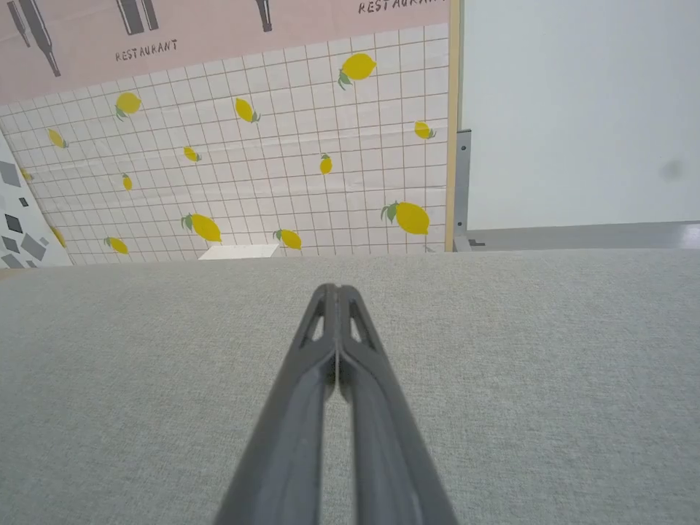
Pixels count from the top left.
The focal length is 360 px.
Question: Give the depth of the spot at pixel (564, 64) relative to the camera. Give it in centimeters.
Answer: Around 87.6 centimeters.

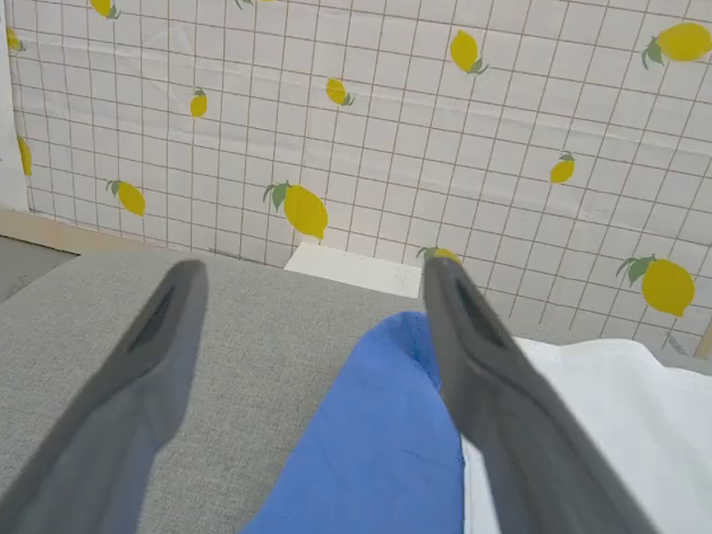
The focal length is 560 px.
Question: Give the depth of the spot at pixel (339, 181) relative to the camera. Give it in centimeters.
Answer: Around 96.2 centimeters.

